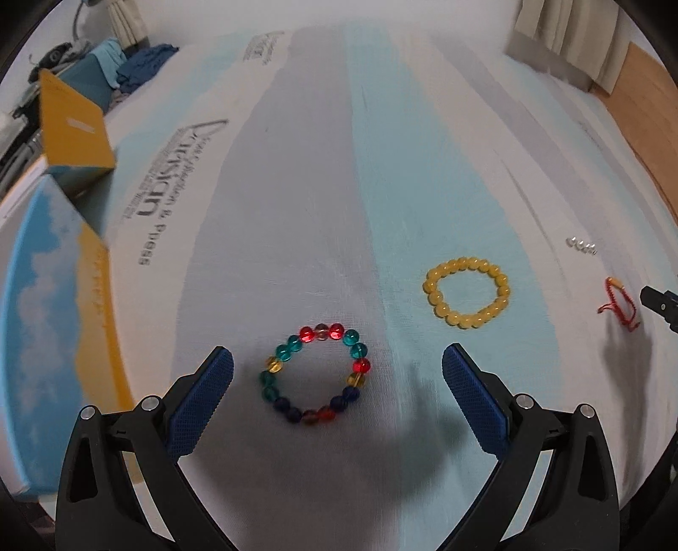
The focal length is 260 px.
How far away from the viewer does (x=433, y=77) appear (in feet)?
1.337

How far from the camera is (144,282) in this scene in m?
0.176

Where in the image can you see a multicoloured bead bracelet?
(315, 374)

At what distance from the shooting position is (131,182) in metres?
0.248

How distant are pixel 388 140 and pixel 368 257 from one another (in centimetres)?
17.1

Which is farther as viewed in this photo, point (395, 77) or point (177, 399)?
point (395, 77)

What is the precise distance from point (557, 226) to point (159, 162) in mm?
503

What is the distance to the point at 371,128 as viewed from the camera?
28.6cm

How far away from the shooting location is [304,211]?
0.694ft

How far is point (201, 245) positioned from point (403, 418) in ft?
0.643

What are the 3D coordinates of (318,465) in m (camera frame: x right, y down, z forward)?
(-0.011, 0.108, 0.122)

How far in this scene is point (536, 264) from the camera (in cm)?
19.0

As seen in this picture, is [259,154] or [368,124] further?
[368,124]

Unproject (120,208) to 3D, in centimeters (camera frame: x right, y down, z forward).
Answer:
(-26.0, -8.3, 22.3)

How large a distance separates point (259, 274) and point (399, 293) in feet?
0.327

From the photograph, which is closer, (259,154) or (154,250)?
(154,250)

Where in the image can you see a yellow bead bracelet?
(466, 291)

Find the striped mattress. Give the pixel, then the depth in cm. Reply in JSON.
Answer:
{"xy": [314, 178], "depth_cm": 23.3}

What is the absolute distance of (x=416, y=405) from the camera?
0.141 metres

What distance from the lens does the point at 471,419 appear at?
0.252 ft

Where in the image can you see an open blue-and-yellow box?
(51, 237)
